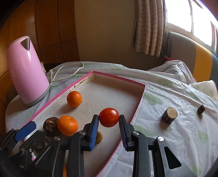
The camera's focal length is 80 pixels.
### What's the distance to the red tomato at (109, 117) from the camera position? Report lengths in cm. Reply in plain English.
Relative to the camera, the red tomato at (109, 117) sits at a depth of 11.1 cm.

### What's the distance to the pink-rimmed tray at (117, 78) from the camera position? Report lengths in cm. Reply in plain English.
Relative to the camera, the pink-rimmed tray at (117, 78) sits at a depth of 25.1 cm.

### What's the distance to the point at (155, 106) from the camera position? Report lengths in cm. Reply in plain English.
Relative to the camera, the point at (155, 106) sits at a depth of 20.2 cm.

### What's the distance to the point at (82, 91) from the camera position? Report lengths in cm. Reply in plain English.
Relative to the camera, the point at (82, 91) sits at a depth of 24.5 cm.

